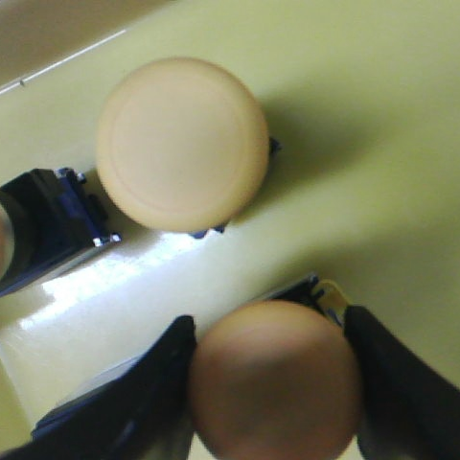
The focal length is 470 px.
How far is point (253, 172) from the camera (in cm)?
10.3
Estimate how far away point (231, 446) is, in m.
0.092
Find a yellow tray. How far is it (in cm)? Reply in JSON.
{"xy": [419, 187], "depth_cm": 17.6}
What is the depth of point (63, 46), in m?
0.175
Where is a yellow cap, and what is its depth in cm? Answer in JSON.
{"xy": [183, 136], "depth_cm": 10.2}
